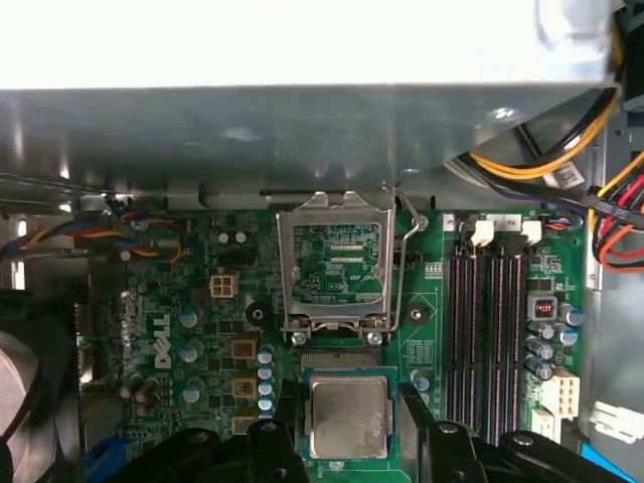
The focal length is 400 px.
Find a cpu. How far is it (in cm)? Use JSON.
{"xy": [349, 417], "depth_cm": 15.6}
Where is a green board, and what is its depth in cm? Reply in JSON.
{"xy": [192, 303], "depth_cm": 18.4}
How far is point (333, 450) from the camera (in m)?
0.16
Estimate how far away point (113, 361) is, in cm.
18.9
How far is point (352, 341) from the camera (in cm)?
18.8
